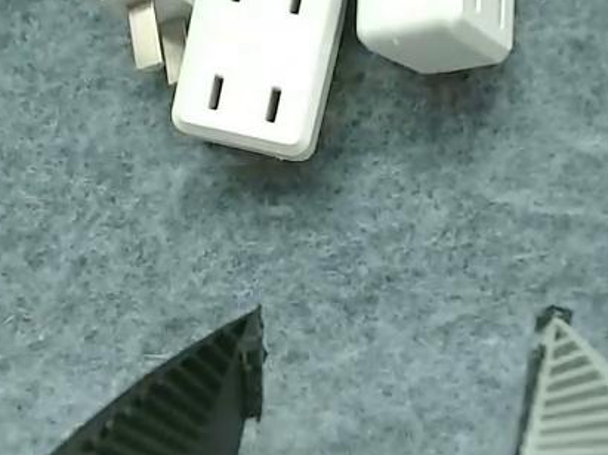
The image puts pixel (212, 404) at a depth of 10.4 cm.
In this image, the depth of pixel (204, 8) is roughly 13.4 cm.
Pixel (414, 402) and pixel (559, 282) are 4.2 cm apart.
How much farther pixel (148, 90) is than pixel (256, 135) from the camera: 2.3 cm.
